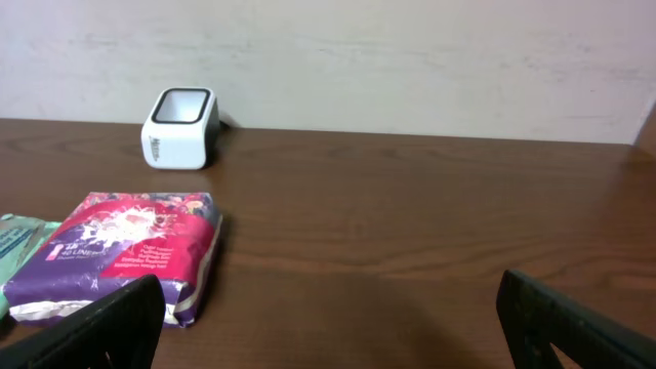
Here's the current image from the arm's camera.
### Align with the teal packet seen at (26, 232): left or right?
Left.

### I need the approach-axis distance from the fingertips to the teal packet seen at (26, 232). Give it in centimeters. Roughly is fine.
Roughly 19 cm.

